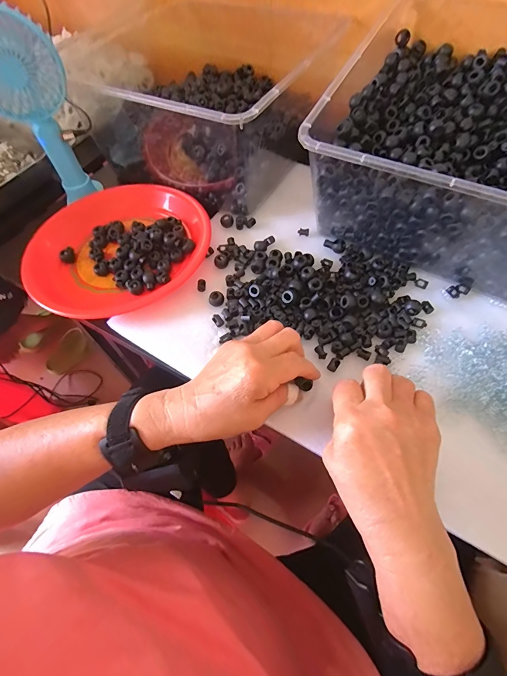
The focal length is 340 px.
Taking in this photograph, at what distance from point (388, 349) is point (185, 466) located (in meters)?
0.574

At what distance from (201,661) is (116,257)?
398mm

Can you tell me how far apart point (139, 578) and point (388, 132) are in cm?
51.5

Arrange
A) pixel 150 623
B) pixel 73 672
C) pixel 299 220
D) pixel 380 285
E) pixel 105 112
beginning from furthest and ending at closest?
1. pixel 105 112
2. pixel 299 220
3. pixel 380 285
4. pixel 150 623
5. pixel 73 672

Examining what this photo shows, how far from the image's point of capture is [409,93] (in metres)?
0.412

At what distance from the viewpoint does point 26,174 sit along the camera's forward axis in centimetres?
49.1

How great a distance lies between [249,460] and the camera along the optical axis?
3.282 ft

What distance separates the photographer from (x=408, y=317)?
372 mm

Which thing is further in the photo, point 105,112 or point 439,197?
point 105,112

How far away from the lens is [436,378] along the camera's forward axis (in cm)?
33.8

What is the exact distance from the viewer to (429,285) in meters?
0.396

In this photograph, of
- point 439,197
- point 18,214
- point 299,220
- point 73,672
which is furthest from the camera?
point 18,214

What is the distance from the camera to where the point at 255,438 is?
1.021m

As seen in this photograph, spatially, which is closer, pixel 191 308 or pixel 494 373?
pixel 494 373

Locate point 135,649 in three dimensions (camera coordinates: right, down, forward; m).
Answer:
(-0.076, 0.199, 0.219)

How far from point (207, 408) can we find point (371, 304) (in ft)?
0.714

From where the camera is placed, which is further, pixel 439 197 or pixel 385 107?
pixel 385 107

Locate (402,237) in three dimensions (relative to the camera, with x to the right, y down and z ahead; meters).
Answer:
(0.164, -0.111, 0.378)

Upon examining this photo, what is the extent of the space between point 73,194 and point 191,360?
31.3cm

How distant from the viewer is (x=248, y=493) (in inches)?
38.04

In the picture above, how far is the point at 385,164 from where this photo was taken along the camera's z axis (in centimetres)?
30.0

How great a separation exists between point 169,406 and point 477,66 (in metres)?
0.519

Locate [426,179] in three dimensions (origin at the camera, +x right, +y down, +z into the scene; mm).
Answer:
(146, -134, 289)
